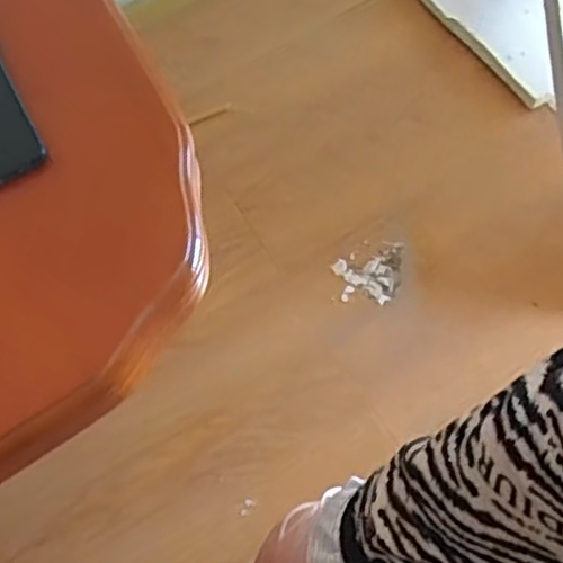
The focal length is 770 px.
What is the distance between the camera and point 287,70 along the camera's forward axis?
1.458 meters

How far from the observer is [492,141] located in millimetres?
1326

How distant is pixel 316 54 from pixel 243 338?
1.886 ft

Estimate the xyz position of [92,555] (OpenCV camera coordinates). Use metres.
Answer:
(-0.279, 0.406, 1.127)

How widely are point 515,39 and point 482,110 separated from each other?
0.139 m

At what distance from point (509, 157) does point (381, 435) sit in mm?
506

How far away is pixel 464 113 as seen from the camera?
53.99 inches

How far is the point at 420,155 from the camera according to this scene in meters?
1.348

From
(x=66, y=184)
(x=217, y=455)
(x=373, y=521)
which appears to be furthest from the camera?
(x=217, y=455)

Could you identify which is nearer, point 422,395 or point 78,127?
point 78,127

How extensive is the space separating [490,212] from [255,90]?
18.86 inches

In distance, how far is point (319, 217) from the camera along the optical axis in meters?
1.364

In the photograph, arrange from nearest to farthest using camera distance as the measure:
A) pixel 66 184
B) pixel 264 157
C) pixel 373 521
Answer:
pixel 373 521, pixel 66 184, pixel 264 157

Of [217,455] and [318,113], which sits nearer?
[217,455]

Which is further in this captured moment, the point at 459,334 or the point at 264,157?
the point at 264,157

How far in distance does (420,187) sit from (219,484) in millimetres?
592

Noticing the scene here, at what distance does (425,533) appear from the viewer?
1.333 ft

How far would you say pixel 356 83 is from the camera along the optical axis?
56.89 inches

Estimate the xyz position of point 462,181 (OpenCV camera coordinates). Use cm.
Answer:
(30.2, -16.7, 131.3)

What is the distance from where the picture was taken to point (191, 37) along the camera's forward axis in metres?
1.429

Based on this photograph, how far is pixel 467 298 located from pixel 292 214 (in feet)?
1.093

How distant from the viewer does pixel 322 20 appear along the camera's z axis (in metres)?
1.498

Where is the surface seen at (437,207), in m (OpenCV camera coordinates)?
(0.261, -0.124, 1.310)
